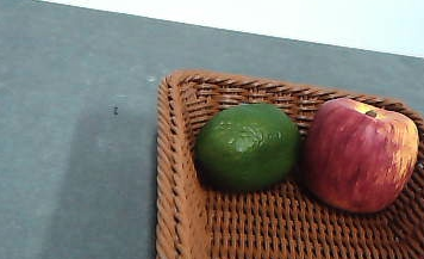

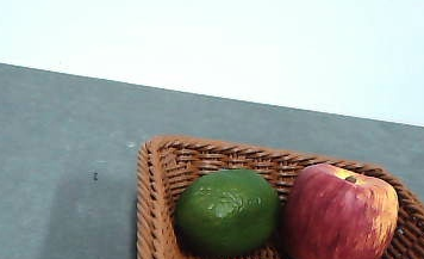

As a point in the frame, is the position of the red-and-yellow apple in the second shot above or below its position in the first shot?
below
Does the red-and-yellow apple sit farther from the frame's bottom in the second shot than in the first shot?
no
